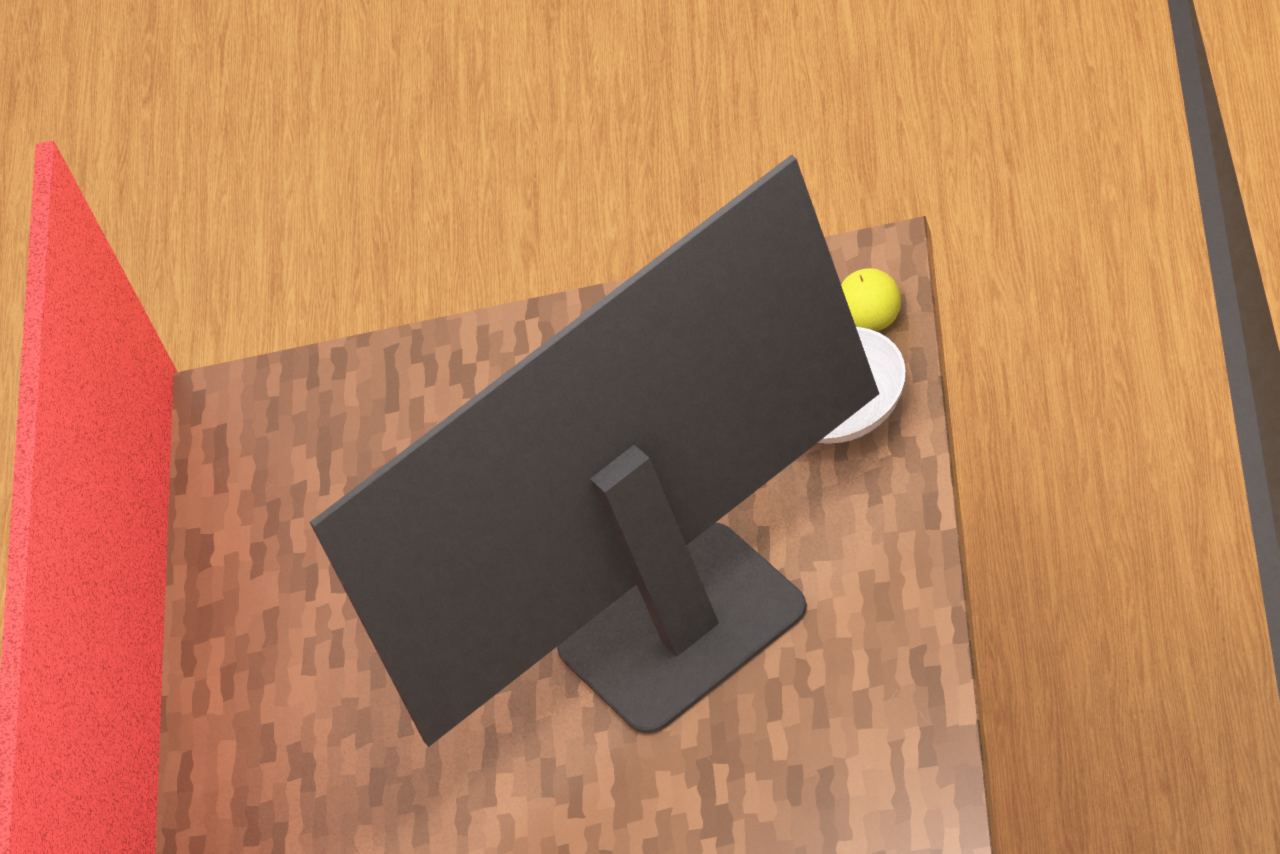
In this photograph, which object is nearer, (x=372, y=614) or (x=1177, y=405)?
(x=372, y=614)

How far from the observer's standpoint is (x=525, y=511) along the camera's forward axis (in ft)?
14.216

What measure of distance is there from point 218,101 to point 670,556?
2170 mm

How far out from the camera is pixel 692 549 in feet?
15.183

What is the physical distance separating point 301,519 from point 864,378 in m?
0.657

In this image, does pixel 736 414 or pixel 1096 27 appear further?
pixel 1096 27

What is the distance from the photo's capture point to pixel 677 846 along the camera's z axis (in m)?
4.413

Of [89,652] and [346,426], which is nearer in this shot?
[89,652]

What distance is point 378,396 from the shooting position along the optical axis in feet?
16.039

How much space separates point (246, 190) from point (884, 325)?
5.875 feet

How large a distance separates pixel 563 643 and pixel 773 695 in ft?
0.772

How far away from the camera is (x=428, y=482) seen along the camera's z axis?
4229 millimetres

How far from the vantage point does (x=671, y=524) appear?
14.538 feet

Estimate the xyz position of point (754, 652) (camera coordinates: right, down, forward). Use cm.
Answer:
(11.4, 22.4, 452.7)

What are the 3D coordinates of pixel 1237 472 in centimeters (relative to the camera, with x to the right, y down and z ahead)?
(72.8, 5.5, 555.7)

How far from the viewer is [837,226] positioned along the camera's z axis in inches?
235.67

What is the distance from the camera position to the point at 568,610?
444.9cm
